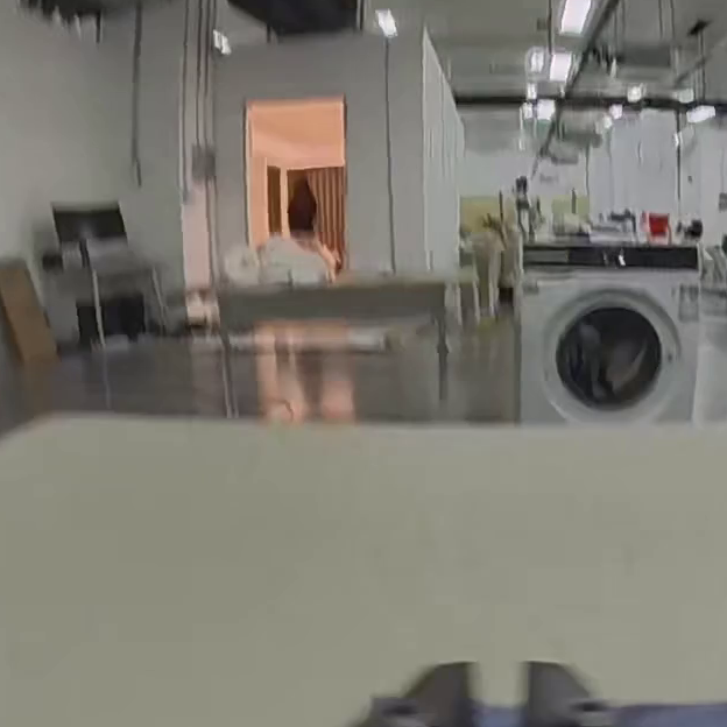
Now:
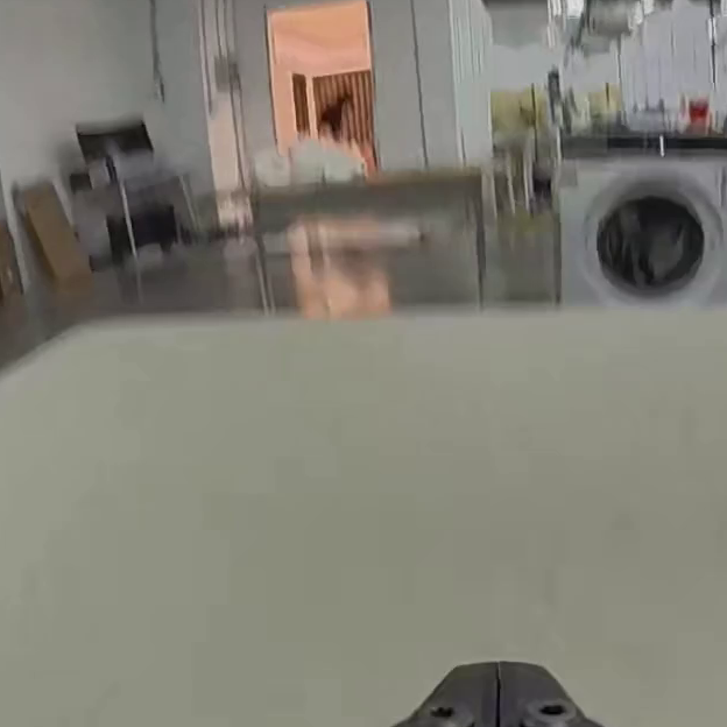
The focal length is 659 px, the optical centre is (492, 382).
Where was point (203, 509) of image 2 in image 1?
[150, 609]
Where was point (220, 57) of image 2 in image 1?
[198, 147]
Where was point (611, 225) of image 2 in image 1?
[570, 338]
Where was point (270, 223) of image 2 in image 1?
[237, 321]
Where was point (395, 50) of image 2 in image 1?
[368, 151]
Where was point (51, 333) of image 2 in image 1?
[17, 420]
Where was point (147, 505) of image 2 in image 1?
[97, 600]
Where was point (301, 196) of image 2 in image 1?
[268, 296]
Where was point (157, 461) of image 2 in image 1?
[109, 558]
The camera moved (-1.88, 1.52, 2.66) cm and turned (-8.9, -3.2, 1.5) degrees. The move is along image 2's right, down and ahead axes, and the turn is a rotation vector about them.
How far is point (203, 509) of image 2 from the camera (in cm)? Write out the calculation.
In image 1: (150, 609)
Lens distortion: too large to triangulate
Estimated depth: about 50.1 cm
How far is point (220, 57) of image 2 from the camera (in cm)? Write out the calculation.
In image 1: (198, 147)
Lens distortion: too large to triangulate
Estimated depth: about 583.7 cm
